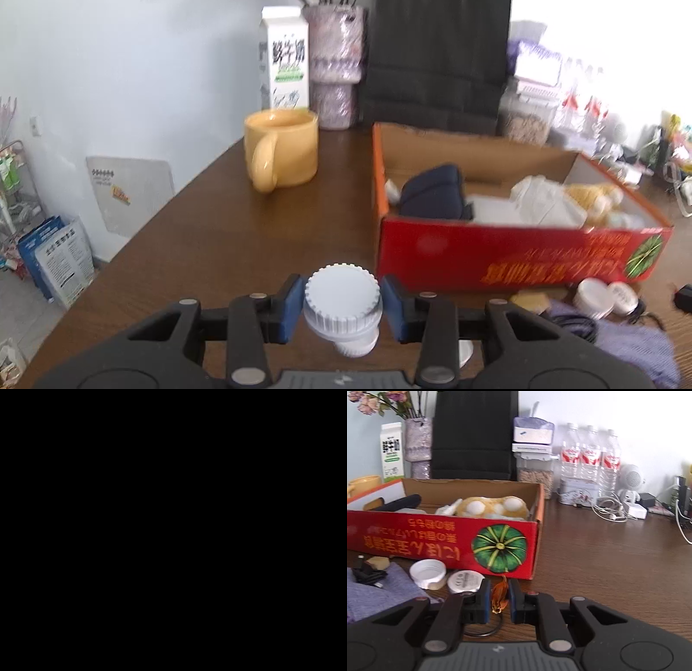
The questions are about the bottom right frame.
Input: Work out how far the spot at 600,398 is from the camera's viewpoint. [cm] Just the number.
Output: 53.6
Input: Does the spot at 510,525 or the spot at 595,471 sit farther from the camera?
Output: spot at 595,471
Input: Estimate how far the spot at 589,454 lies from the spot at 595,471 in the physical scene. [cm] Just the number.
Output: 5.6
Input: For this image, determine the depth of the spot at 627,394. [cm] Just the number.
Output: 50.9
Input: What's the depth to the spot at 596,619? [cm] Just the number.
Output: 7.0
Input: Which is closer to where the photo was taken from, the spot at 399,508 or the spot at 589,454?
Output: spot at 399,508
